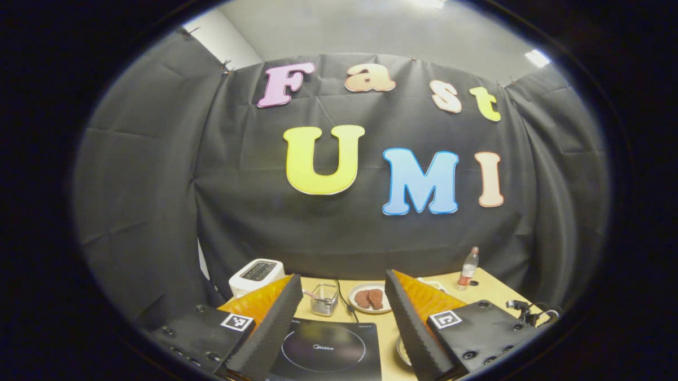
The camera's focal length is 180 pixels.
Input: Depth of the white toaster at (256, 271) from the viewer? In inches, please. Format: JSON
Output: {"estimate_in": 21.1}
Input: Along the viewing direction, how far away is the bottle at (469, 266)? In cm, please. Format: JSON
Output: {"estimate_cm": 54.9}
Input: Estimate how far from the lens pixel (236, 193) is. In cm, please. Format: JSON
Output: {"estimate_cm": 77.2}
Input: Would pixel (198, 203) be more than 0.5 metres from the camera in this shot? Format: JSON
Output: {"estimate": true}
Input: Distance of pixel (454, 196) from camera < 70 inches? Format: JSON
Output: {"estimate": true}
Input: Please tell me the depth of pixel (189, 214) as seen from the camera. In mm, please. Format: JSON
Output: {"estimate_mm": 652}
